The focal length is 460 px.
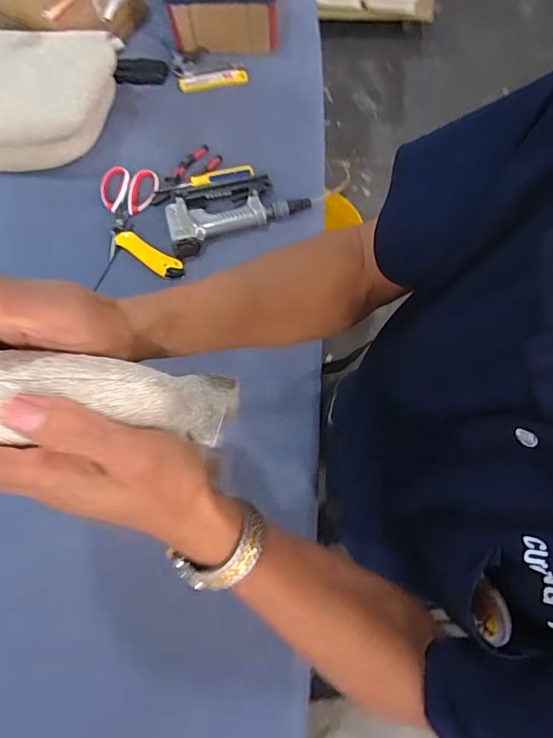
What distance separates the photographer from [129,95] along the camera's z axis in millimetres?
911

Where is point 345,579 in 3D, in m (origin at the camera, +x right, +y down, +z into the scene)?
(0.048, 0.145, 0.321)

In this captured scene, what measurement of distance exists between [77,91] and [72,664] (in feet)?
3.04

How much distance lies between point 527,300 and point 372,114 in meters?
1.97

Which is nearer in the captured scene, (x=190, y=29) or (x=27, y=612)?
(x=27, y=612)

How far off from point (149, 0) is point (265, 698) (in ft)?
4.42

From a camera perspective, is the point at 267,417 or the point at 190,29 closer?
the point at 267,417

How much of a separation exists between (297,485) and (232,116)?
74.6 centimetres

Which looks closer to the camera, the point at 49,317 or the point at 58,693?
the point at 49,317

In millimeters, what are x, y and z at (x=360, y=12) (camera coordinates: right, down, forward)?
(346, -1459, 1846)

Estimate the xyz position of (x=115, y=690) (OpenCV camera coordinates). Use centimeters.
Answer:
(-22.5, 45.0, 66.4)

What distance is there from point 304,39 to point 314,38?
0.80 inches

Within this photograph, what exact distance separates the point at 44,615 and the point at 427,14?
2.30 metres

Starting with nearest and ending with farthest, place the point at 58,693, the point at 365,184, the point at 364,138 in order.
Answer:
the point at 58,693 < the point at 365,184 < the point at 364,138

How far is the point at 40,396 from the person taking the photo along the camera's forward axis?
21.3 cm

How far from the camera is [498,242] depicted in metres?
0.25

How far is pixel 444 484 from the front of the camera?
0.30 metres

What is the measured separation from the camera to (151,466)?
229 mm

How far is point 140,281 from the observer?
2.642 feet

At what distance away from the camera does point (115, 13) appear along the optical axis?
92.4cm

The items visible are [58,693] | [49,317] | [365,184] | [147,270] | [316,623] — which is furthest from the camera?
[365,184]

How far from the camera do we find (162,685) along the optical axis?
68.2 centimetres

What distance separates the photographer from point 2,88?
0.82m
